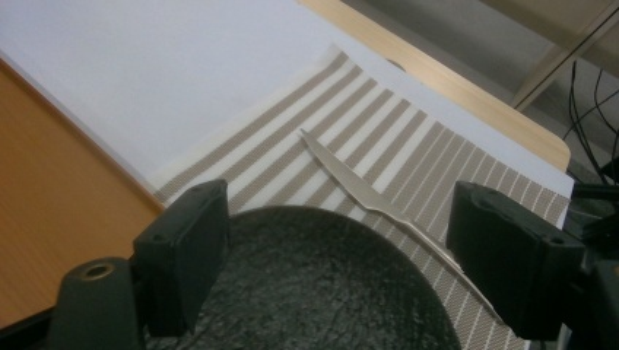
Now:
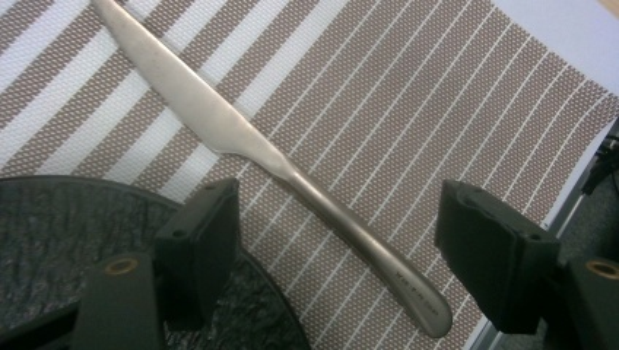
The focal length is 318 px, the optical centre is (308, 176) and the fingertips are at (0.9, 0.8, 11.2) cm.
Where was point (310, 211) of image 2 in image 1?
[418, 245]
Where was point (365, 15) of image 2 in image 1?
[426, 153]
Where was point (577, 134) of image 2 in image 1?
[549, 214]
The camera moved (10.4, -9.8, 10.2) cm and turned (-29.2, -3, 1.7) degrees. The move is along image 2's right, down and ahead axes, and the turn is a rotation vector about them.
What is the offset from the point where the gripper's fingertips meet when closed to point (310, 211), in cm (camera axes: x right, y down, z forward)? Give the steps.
Same point in image 1: (418, 245)
Lens distortion: small
With the camera's turn undone = (418, 245) rotated by (29.2, 3, -1.7) degrees = (440, 75)
Parallax in y = 75 − 211 = -136 px
Pixels from centre = 75 − 176 = -101 px
Depth = (focal length × move down − pixels from centre × move ahead) ÷ parallax = (318 × (-9.8) − (-101) × 10.2) ÷ (-136) = (-3116.4 − (-1030.2)) ÷ (-136) = -2086.2 ÷ (-136) = 15.3 cm
Right of the camera = (x − centre x) × depth ÷ focal length = (310 − 308) × 15.3 ÷ 318 = 0.1 cm
Down from the camera = (y − centre y) × depth ÷ focal length = (211 − 176) × 15.3 ÷ 318 = 1.7 cm
Offset = (right, down, depth) − fingertips = (0.1, 1.7, 15.3) − (0.9, 0.8, 11.2) = (-0.8, 0.9, 4.1) cm
Is that point where the fingertips would close? no
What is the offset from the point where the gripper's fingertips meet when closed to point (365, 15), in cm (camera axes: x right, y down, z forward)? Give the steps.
Same point in image 1: (426, 153)
Lens distortion: small
With the camera's turn undone = (426, 153) rotated by (29.2, 3, -1.7) degrees = (468, -41)
Parallax in x = 468 − 365 = 103 px
Pixels from centre = 468 − 308 = 160 px
Depth = (focal length × move right − pixels from centre × move ahead) ÷ parallax = (318 × 10.4 − 160 × 10.2) ÷ 103 = (3307.2 − 1632) ÷ 103 = 1675.2 ÷ 103 = 16.3 cm
Right of the camera = (x − centre x) × depth ÷ focal length = (365 − 308) × 16.3 ÷ 318 = 2.9 cm
Down from the camera = (y − centre y) × depth ÷ focal length = (15 − 176) × 16.3 ÷ 318 = -8.3 cm
Offset = (right, down, depth) − fingertips = (2.9, -8.3, 16.3) − (0.9, 0.8, 11.2) = (2.0, -9.1, 5.1) cm
Is that point where the fingertips would close? no
